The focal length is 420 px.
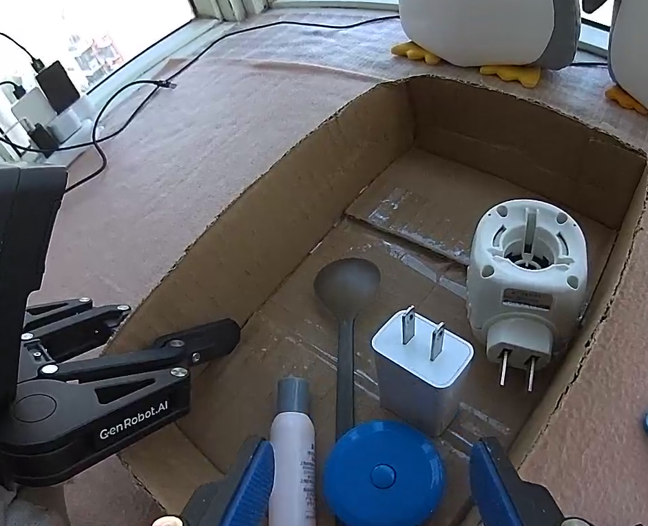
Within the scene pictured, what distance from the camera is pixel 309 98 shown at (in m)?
0.383

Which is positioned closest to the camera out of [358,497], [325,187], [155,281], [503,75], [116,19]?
[358,497]

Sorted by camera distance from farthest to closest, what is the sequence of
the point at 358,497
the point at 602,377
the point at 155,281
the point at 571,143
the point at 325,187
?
1. the point at 155,281
2. the point at 325,187
3. the point at 571,143
4. the point at 602,377
5. the point at 358,497

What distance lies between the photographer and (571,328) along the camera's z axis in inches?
6.15

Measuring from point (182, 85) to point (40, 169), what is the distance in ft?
1.448

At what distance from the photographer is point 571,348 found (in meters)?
0.152

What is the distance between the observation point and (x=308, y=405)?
187 millimetres

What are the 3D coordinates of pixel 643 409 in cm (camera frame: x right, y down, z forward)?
(15.5, 6.5, 15.6)

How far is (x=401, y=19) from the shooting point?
14.98 inches

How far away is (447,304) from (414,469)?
0.301 feet

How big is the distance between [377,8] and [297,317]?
1.535ft

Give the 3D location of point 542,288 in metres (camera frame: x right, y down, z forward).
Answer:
(0.084, 0.007, 0.149)

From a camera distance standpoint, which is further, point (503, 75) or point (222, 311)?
point (503, 75)

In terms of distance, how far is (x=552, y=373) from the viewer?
0.174 meters

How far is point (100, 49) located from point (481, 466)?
68.9cm

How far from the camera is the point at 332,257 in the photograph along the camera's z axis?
0.254 metres

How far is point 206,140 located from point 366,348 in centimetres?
27.2

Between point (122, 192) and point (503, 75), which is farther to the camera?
point (122, 192)

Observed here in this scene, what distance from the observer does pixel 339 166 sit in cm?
25.5

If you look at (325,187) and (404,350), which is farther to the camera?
(325,187)

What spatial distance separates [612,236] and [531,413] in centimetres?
12.3

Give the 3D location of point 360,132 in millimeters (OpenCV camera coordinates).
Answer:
(21, -82, 257)

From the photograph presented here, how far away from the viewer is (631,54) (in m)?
0.257
